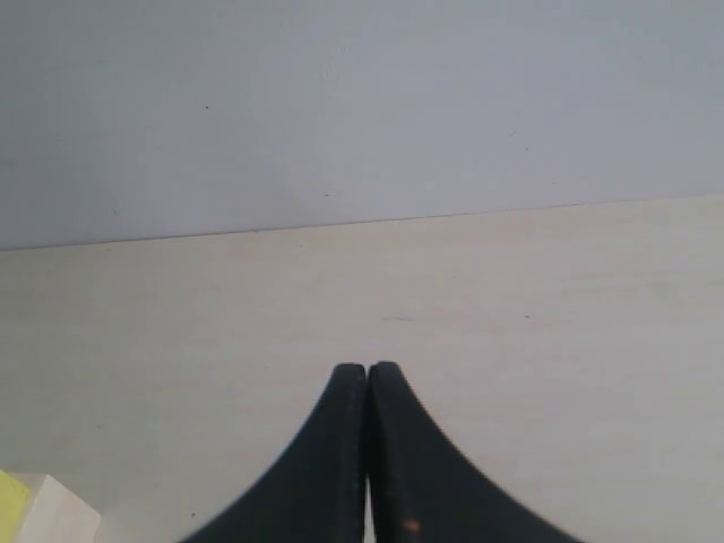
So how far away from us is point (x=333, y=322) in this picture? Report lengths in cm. 54.6 cm
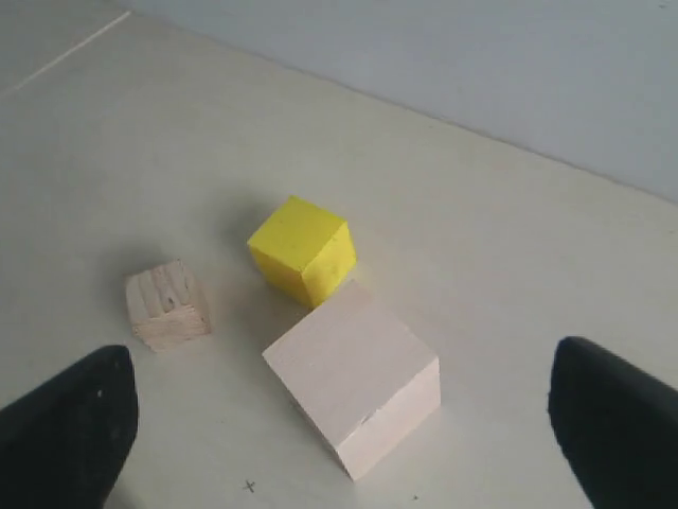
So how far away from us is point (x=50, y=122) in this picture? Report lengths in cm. 66.9 cm
